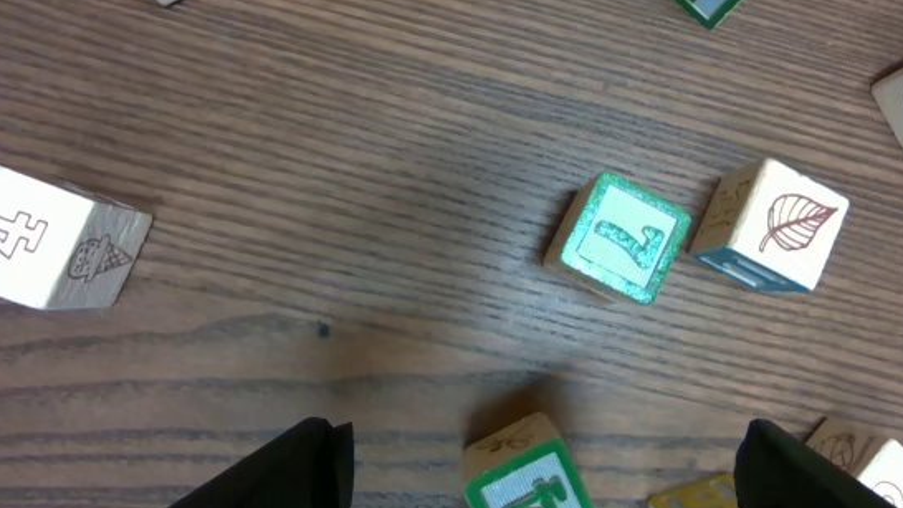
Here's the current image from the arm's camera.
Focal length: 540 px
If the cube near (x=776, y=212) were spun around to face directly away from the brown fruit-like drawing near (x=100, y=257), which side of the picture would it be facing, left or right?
Right

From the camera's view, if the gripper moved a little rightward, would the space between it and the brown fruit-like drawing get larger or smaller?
Larger

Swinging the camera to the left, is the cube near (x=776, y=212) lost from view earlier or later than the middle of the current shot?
Earlier

